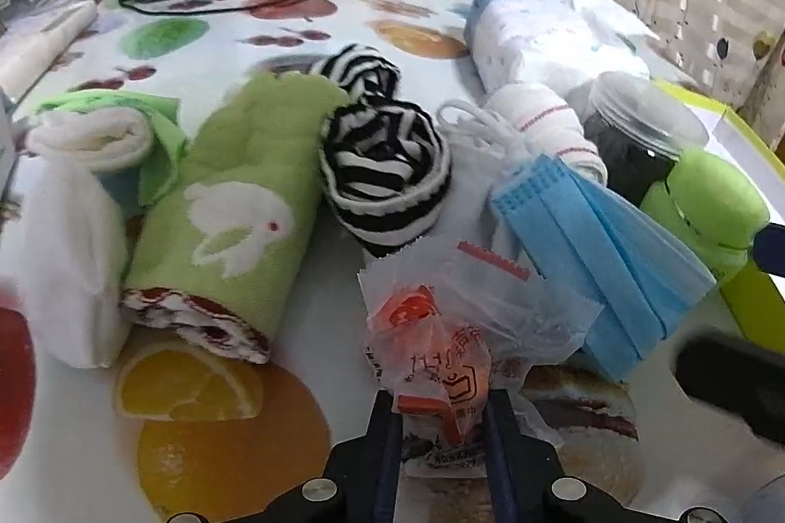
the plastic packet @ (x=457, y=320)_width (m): 0.05
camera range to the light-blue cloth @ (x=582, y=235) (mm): 129
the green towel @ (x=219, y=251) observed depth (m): 0.12
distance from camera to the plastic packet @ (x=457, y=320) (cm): 12
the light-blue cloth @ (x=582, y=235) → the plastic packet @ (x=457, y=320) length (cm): 5
